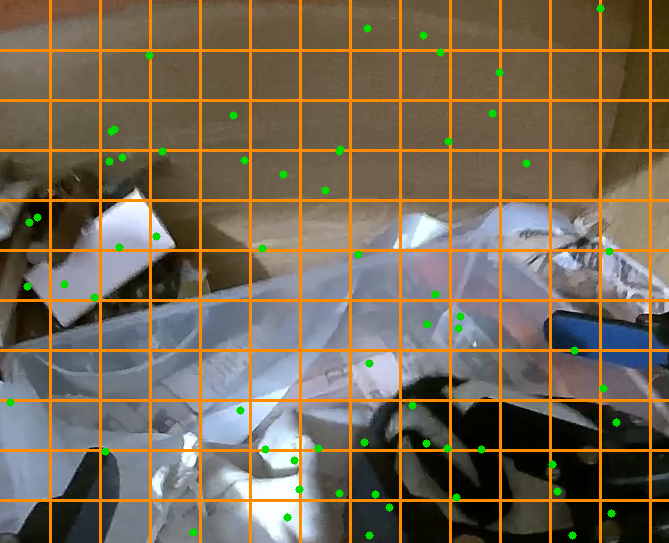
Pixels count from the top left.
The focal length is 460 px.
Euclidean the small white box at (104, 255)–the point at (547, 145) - 37.0 cm
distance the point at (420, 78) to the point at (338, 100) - 6.3 cm
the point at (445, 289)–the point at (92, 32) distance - 25.4 cm
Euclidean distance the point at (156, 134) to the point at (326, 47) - 11.6 cm
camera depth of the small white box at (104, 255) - 19.7 cm
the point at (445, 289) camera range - 28.0 cm
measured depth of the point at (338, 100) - 28.2 cm
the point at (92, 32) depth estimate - 19.6 cm
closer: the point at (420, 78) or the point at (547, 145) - The point at (420, 78)
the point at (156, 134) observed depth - 24.5 cm
